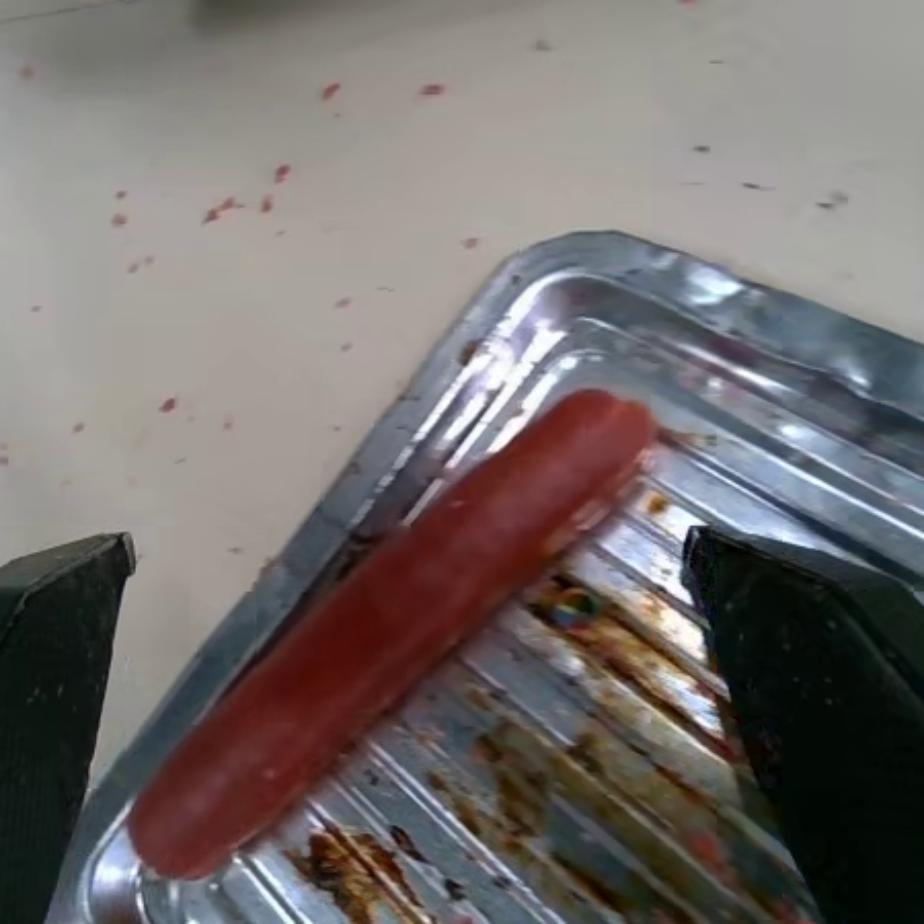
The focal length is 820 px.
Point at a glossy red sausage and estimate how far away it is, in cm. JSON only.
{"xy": [409, 617], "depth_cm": 12.0}
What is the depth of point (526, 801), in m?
0.119
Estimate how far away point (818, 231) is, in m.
0.129
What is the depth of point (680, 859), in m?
0.109
